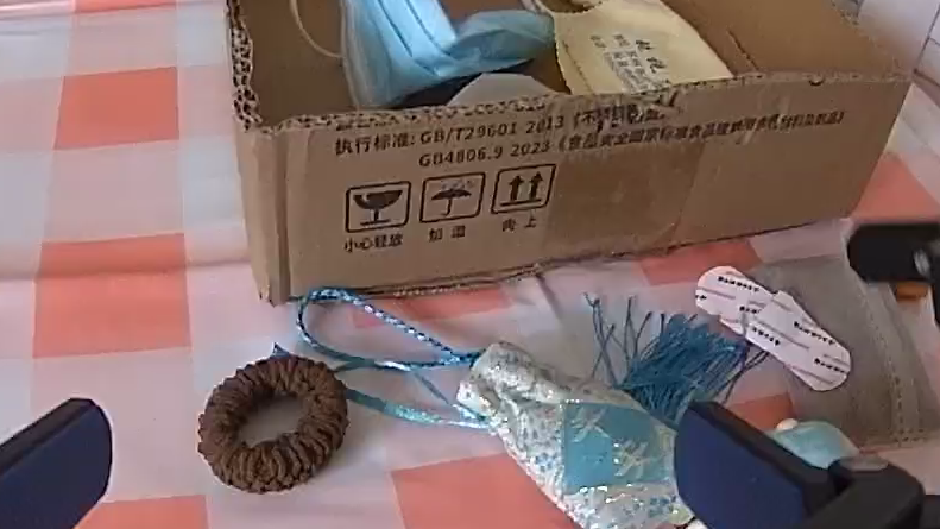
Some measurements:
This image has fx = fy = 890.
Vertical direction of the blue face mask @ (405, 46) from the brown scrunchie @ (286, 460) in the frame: up
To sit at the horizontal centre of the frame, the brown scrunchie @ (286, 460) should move right.
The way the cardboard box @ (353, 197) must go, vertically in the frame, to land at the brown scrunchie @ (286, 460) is down.
